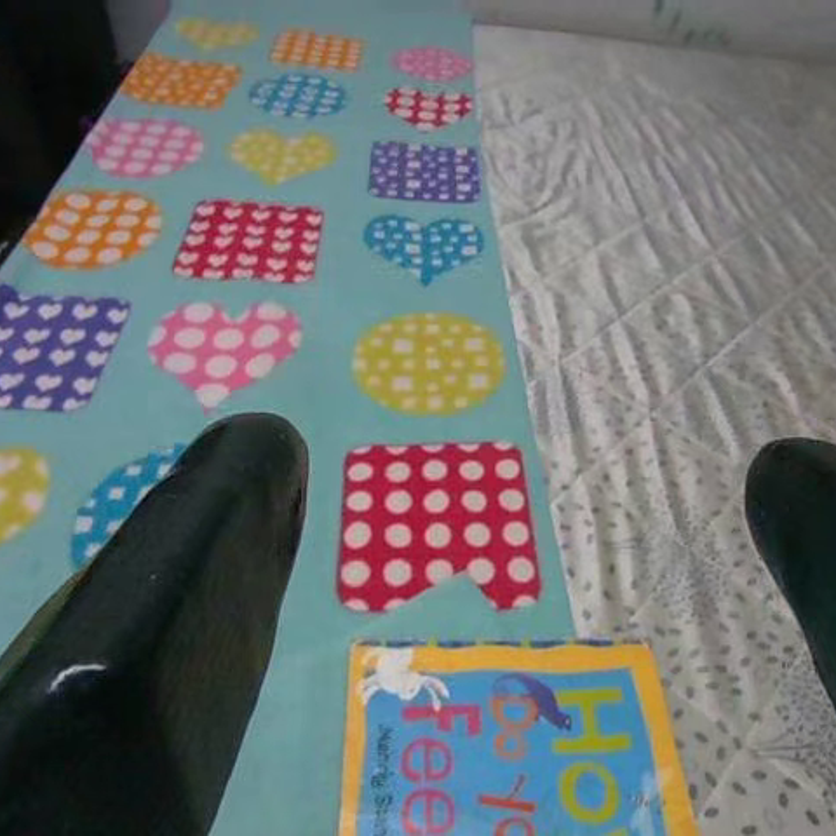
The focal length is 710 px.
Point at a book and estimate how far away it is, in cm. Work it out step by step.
Position in the image: (518, 744)
Endpoints: (345, 739), (673, 739)
Size in the image = 673 − 345 = 328 px
True size ≈ 18.0 cm
Depth = focal length × true size / size in the image = 710 × 18.0 / 328 = 39.0 cm
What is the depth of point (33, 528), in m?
0.451
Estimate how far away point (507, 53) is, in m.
1.164
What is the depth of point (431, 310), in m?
0.663
